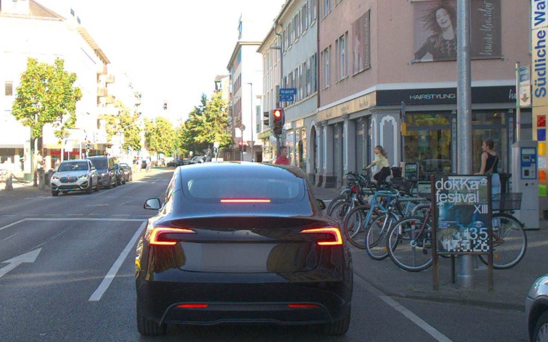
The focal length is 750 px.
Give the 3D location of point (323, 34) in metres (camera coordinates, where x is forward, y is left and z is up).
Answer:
(38.71, -2.51, 6.75)

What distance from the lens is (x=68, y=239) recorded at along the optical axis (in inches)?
554

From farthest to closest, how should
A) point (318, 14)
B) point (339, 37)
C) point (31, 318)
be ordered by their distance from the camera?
point (318, 14) > point (339, 37) > point (31, 318)

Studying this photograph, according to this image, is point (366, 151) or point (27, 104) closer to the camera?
point (366, 151)

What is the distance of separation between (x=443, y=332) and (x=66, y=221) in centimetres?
1305

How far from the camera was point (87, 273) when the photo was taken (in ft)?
32.2

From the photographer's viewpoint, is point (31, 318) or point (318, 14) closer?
point (31, 318)

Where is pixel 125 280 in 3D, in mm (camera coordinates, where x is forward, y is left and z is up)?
(9412, 1882, -1322)

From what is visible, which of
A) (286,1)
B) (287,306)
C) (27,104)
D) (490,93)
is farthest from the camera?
(286,1)

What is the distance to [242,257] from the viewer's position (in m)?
5.72

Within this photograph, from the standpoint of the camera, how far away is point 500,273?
9763 mm

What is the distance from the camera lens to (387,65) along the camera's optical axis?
27.6m

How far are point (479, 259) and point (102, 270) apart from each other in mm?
5186

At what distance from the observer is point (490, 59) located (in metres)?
26.8

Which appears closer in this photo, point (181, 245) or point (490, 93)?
point (181, 245)

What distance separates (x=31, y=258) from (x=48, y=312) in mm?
4286

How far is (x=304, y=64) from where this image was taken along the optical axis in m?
45.4

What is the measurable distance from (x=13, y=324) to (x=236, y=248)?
2415 mm

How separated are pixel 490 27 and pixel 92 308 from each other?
22.3 meters

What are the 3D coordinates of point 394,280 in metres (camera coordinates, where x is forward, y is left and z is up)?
(9.41, -1.49, -1.29)

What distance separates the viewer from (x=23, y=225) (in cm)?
1720

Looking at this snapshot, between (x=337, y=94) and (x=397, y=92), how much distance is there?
788 centimetres

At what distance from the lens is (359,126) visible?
3276 cm
